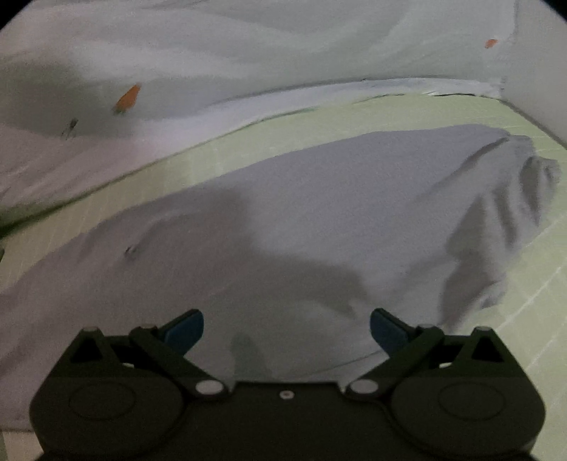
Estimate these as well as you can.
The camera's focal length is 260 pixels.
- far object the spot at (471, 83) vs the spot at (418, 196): spot at (471, 83)
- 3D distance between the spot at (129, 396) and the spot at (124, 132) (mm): 442
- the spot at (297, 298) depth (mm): 198
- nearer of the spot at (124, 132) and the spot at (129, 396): spot at (129, 396)
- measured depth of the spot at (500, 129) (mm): 361
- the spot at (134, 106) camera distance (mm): 318
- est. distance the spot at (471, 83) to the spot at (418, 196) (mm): 551
